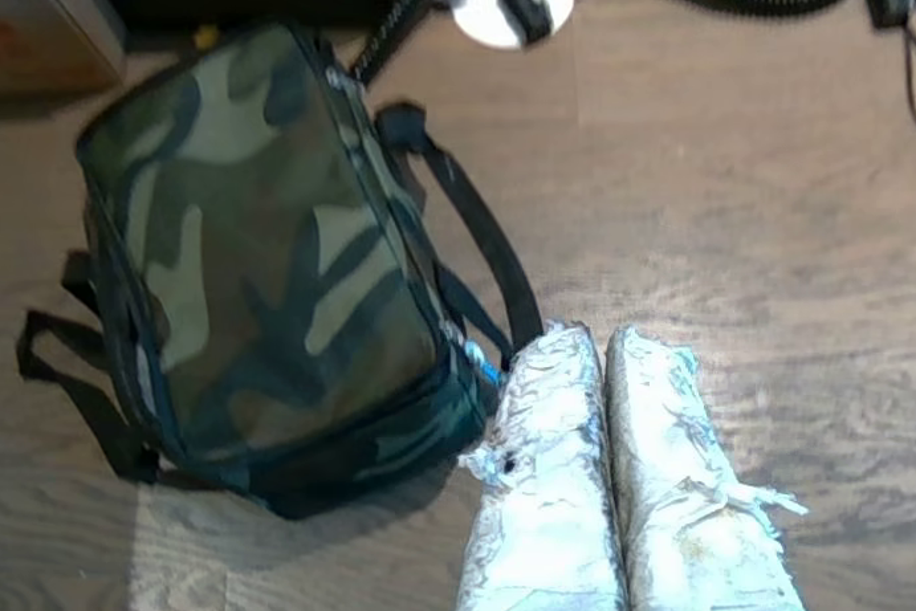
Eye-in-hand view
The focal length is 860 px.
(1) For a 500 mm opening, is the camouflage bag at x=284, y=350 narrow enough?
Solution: Yes.
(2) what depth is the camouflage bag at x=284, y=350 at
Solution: 533 mm.
